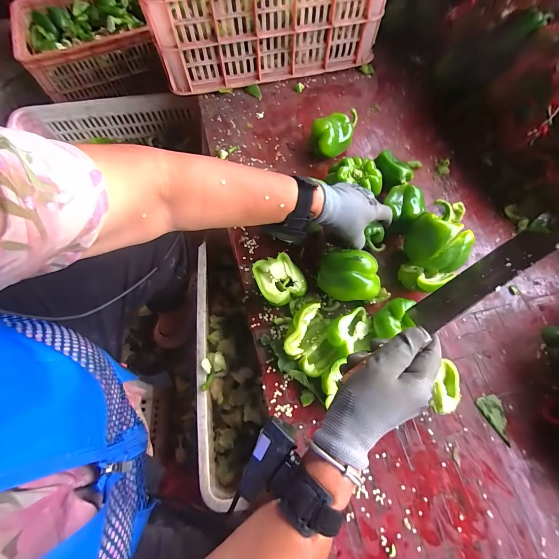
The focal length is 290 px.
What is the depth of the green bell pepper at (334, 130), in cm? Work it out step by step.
Edge pixels: (334, 112), (334, 158)
Physical size ≈ 9.4 cm
Apparent size = 158 - 112 = 46 px
Depth = focal length · physical size / apparent size = 290 · 9.4 / 46 = 59.3 cm
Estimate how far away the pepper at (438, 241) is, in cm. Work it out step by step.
Edge pixels: (438, 199), (437, 273)
Physical size ≈ 11.5 cm
Apparent size = √((438 - 437)² + (273 - 199)²) = 74 px
Depth = focal length · physical size / apparent size = 290 · 11.5 / 74 = 45.1 cm
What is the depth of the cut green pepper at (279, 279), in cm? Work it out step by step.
Edge pixels: (261, 259), (284, 305)
Physical size ≈ 8.5 cm
Apparent size = √((284 - 261)² + (305 - 259)²) = 51 px
Depth = focal length · physical size / apparent size = 290 · 8.5 / 51 = 48.3 cm
